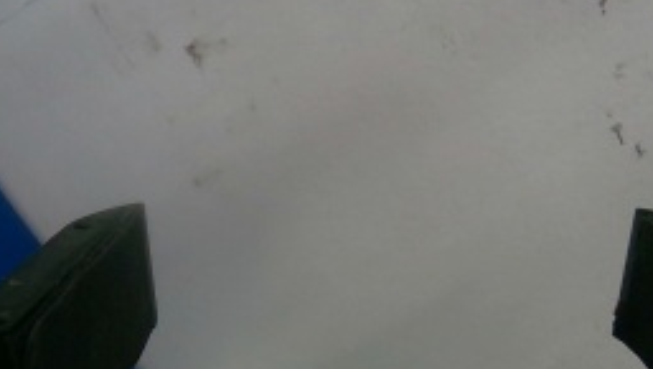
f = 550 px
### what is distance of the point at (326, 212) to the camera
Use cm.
About 19.1 cm

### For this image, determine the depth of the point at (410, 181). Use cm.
About 19.0 cm

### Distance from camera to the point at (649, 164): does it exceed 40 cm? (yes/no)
No

